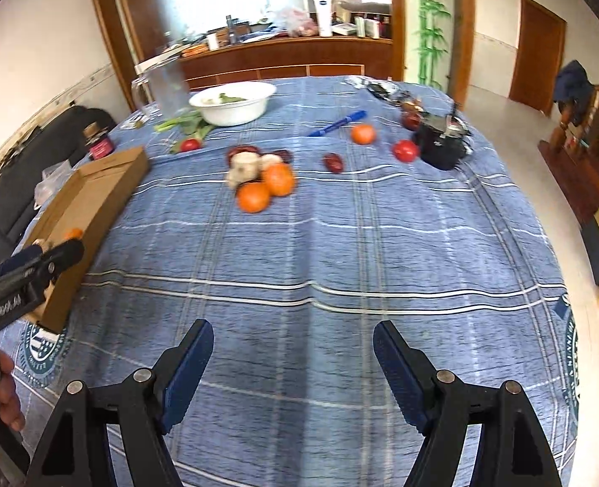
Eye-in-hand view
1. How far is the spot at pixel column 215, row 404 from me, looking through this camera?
0.148 metres
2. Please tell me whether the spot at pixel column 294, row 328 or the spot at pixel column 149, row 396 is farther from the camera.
The spot at pixel column 294, row 328
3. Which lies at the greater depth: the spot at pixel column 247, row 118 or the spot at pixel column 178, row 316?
The spot at pixel column 247, row 118
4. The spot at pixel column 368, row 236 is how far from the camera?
0.231 metres
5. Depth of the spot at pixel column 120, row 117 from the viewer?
1.195 metres
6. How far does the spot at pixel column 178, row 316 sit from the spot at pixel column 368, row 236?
0.184 metres
